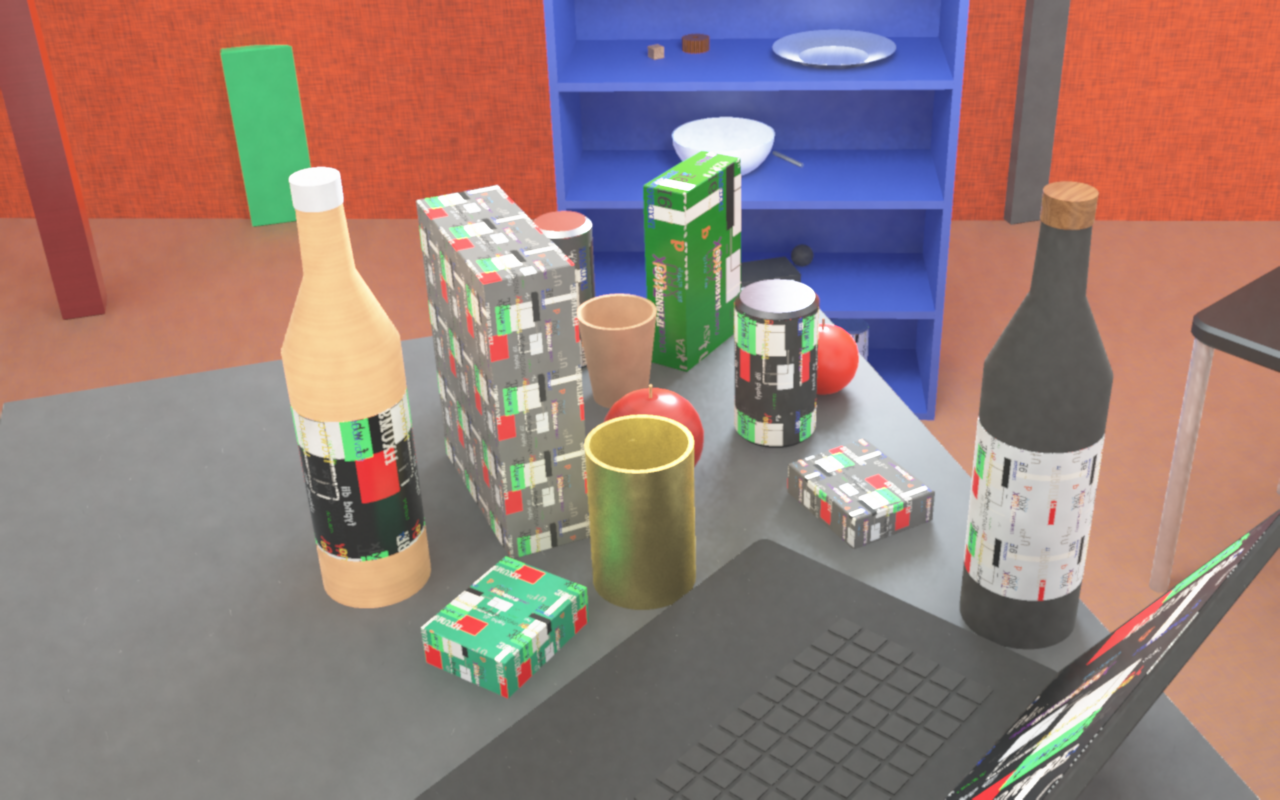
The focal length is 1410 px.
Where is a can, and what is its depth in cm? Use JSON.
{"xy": [776, 362], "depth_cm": 109.0}
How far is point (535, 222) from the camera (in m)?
1.210
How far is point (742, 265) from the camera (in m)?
2.643
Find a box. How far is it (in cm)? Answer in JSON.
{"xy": [505, 626], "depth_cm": 90.4}
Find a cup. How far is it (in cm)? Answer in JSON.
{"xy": [617, 348], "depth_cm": 115.9}
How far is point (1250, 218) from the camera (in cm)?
335.8
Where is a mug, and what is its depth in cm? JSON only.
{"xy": [641, 511], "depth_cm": 92.1}
